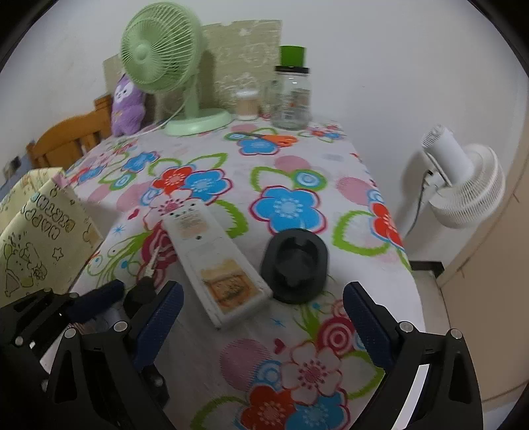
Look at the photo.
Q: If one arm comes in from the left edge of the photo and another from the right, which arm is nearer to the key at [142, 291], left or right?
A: left
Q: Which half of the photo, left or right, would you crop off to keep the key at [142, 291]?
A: right
